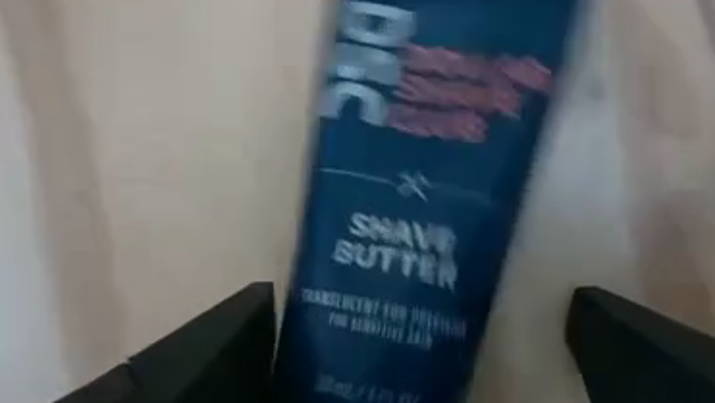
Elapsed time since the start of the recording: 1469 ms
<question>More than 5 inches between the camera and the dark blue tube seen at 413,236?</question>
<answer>Nope.</answer>
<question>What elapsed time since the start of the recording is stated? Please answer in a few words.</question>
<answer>1469 ms</answer>
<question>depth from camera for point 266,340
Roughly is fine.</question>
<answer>4 inches.</answer>
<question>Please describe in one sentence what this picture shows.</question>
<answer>A slightly blurred dark blue tube of shave butter lies on a pale wood-grained surface, with two black gripper fingers visible at the lower edge of the image.</answer>
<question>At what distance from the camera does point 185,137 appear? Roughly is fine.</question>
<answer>5 inches.</answer>
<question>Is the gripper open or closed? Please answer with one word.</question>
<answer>Open</answer>
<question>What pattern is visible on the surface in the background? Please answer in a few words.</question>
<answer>Light and brown wood-like streaks</answer>
